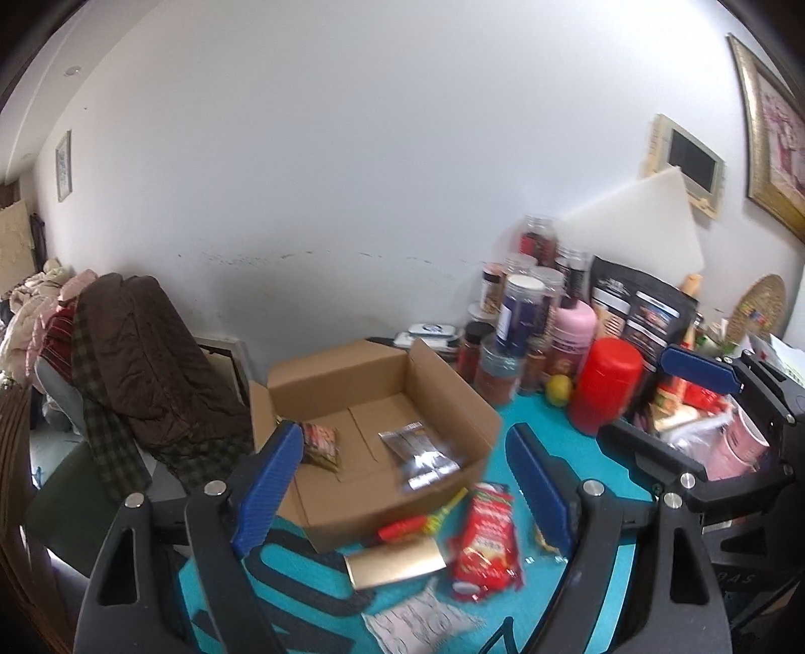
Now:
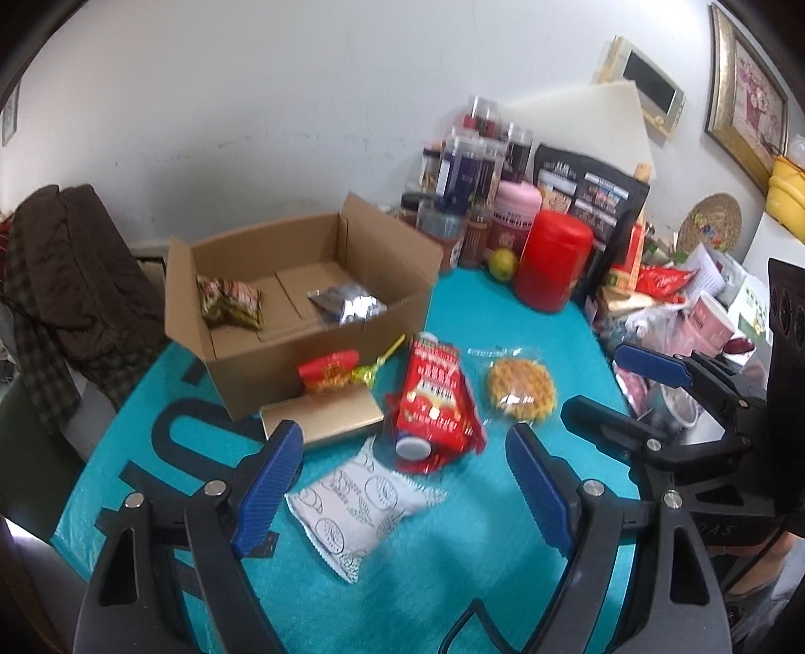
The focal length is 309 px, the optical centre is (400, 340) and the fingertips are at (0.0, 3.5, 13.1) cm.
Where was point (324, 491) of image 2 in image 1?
[396, 619]
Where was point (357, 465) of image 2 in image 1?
[422, 602]
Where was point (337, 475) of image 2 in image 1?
[406, 608]
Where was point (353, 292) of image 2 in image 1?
[422, 446]
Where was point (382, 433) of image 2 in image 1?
[442, 571]
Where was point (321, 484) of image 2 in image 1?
[393, 613]
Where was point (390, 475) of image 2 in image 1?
[446, 609]
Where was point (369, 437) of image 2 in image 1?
[432, 578]
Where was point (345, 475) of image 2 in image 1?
[412, 609]
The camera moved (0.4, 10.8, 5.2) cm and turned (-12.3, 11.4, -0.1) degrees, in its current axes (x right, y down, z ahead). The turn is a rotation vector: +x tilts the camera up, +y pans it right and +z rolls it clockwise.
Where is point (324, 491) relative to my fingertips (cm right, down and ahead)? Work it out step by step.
Same point in image 1: (396, 619)
Lens distortion: too large to triangulate
Depth ≈ 19.7 cm
Right of the camera ≈ -5.4 cm
Down from the camera ≈ 10.8 cm
Offset = (right, down, depth) − fingertips = (-5.4, 10.8, 19.7) − (0.0, 3.5, 13.1) = (-5.4, 7.3, 6.6) cm
Is that point where the fingertips would close? no
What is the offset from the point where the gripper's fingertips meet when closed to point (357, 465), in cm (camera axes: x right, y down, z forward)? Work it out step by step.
Same point in image 1: (422, 602)
Lens distortion: too large to triangulate
Depth ≈ 21.1 cm
Right of the camera ≈ -3.1 cm
Down from the camera ≈ 9.2 cm
Offset = (right, down, depth) − fingertips = (-3.1, 9.2, 21.1) − (0.0, 3.5, 13.1) = (-3.1, 5.7, 8.0) cm
Is that point where the fingertips would close? no
